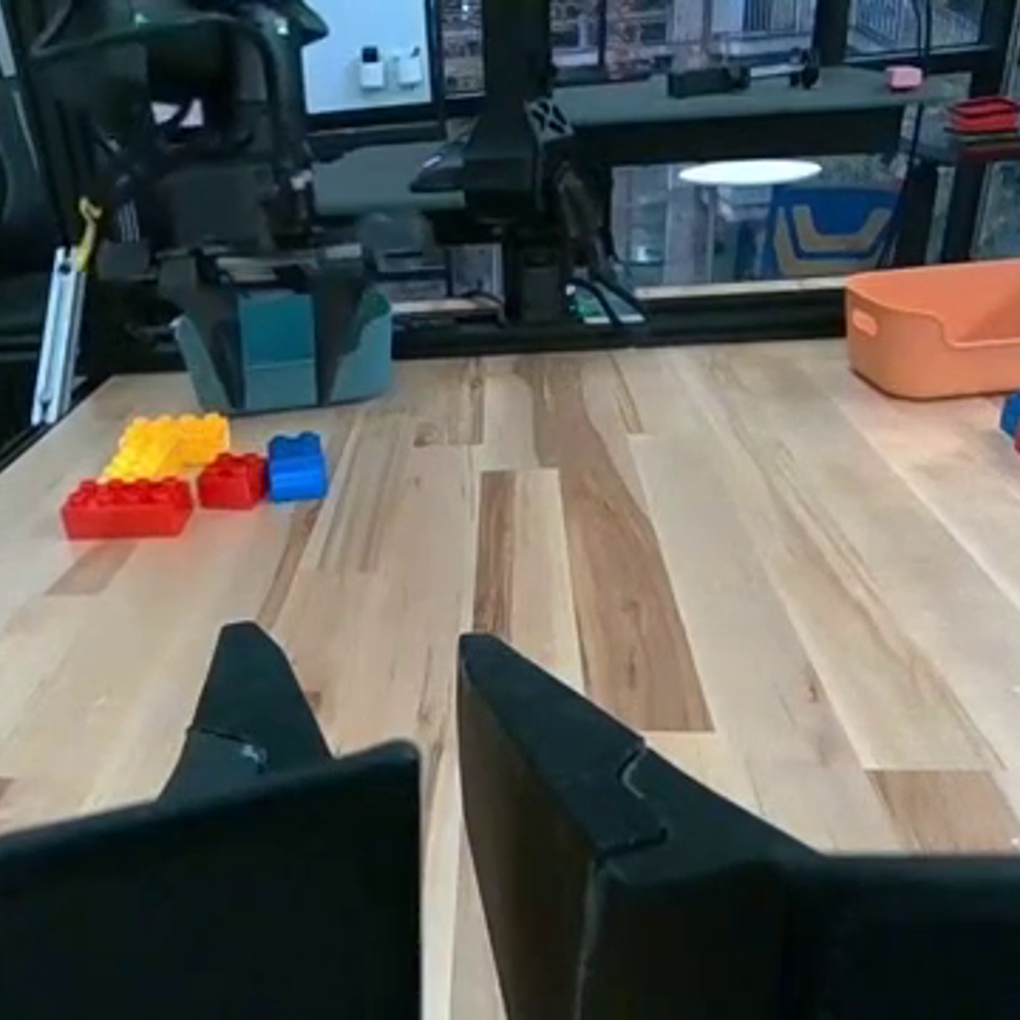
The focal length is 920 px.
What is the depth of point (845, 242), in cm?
343.7
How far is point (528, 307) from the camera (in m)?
0.740
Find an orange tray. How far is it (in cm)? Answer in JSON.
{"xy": [922, 321], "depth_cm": 54.9}
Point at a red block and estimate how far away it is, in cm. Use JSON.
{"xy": [111, 508], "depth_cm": 49.8}
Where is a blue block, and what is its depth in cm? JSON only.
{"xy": [298, 466], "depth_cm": 52.0}
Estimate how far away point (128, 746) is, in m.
0.347
